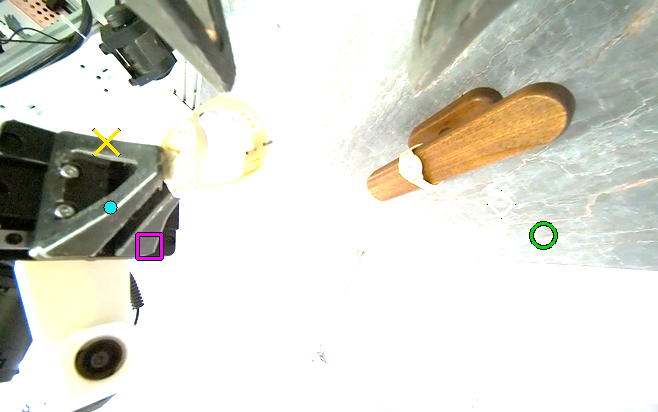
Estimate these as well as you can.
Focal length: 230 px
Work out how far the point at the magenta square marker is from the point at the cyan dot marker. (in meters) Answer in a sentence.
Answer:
The direct distance between the point at the magenta square marker and the point at the cyan dot marker works out to 0.050 metres.
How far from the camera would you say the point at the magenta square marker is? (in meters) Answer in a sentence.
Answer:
The depth of the point at the magenta square marker is 0.139 metres.
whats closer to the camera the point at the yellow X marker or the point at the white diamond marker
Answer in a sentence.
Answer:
From the camera's viewpoint, the closer of the point at the yellow X marker and the point at the white diamond marker is the point at the yellow X marker.
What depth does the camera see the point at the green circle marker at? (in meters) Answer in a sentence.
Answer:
Measured from the camera, the point at the green circle marker is 0.390 metres away.
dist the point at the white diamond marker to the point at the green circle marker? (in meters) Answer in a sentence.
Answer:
Between the point at the white diamond marker and the point at the green circle marker, the distance is 0.092 metres.
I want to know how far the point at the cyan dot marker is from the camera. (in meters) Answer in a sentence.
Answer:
In camera coordinates, the point at the cyan dot marker has a depth of 0.097 metres.
